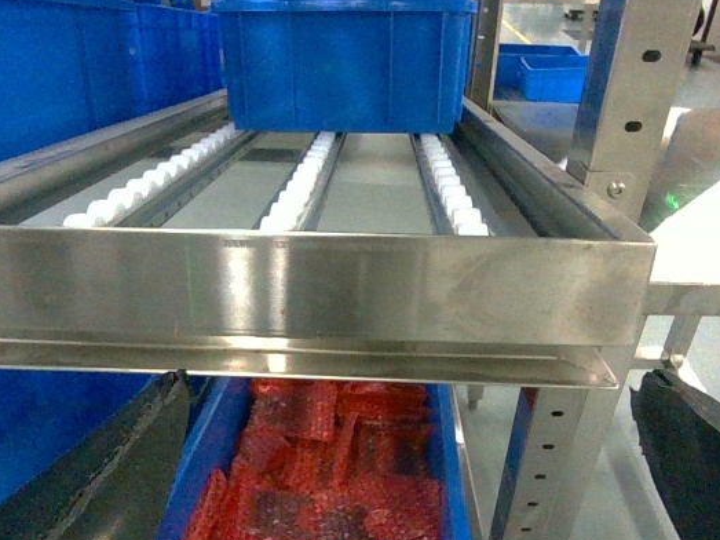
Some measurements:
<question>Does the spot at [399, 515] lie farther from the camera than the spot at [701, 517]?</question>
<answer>yes</answer>
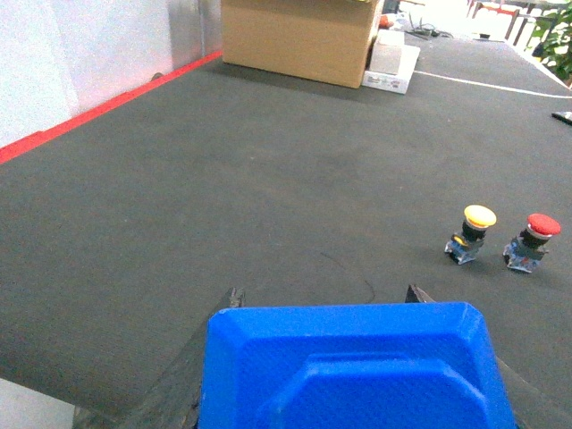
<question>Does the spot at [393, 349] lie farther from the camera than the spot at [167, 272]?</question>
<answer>no</answer>
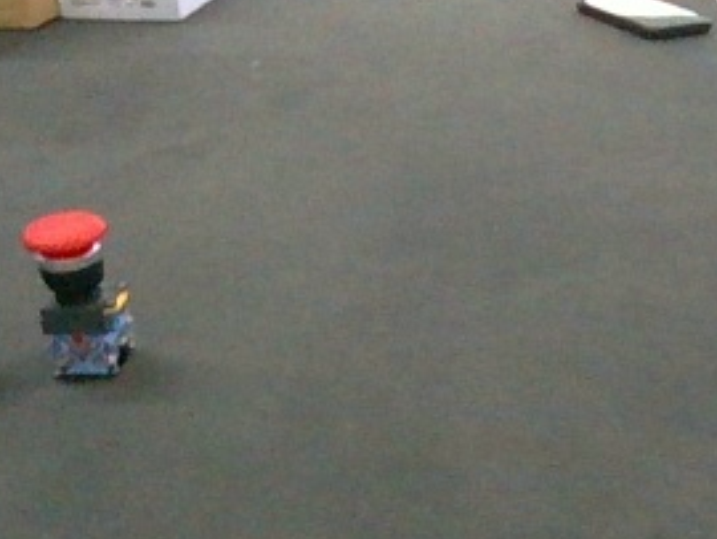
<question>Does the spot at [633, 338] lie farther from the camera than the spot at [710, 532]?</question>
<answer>yes</answer>
